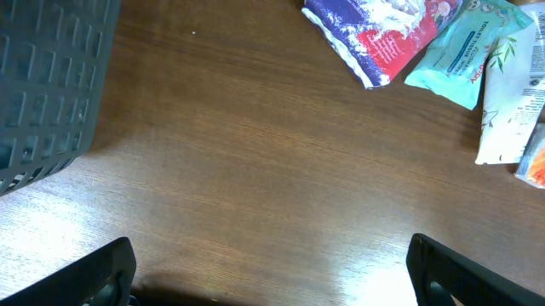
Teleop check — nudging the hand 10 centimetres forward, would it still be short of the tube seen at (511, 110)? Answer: Yes
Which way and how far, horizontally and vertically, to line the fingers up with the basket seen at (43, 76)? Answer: 19.3 centimetres left, 2.9 centimetres up
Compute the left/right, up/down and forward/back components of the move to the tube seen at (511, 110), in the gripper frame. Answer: 27.9 centimetres right, 2.4 centimetres down, 23.9 centimetres forward
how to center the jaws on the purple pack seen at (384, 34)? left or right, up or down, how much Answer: 11.6 centimetres right, 5.8 centimetres up
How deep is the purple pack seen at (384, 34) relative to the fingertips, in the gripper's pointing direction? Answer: 24.0 centimetres
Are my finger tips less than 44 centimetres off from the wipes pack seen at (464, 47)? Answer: Yes
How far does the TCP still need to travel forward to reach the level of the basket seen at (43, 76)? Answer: 16.3 centimetres
